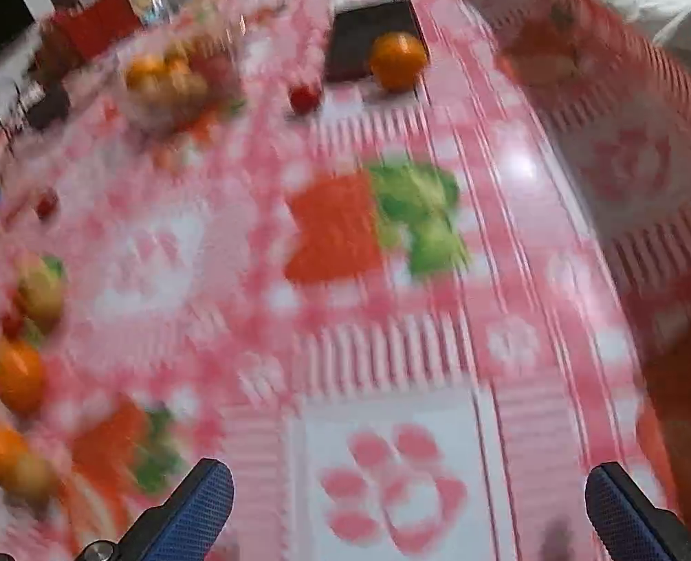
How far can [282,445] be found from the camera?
0.474ft

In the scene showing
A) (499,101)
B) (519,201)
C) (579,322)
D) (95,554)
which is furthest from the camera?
(499,101)

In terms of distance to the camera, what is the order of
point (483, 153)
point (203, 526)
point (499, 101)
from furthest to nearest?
point (499, 101) > point (483, 153) > point (203, 526)

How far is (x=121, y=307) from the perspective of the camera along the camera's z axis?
0.208 meters

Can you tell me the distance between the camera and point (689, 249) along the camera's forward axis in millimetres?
123

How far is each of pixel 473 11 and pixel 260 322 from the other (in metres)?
0.328

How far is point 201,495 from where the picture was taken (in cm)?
9.0

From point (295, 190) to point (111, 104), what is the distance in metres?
0.352

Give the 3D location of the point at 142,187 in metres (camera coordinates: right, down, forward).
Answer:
(-0.143, -0.068, 0.269)

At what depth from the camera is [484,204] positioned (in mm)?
183

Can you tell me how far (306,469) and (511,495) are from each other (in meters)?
0.070

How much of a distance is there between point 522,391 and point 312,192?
0.141 m

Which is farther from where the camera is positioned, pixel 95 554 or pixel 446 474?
pixel 446 474

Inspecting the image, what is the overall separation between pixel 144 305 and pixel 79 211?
153 millimetres

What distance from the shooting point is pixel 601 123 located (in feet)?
0.581

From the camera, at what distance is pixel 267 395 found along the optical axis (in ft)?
0.516

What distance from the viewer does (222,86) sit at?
0.993 feet

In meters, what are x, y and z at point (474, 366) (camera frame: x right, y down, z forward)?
(0.045, 0.030, 0.142)

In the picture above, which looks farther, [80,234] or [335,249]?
[80,234]

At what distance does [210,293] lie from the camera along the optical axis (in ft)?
0.638

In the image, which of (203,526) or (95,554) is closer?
(95,554)

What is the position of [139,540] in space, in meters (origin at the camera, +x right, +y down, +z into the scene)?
(-0.045, 0.050, 0.068)

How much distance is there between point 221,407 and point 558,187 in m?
0.177
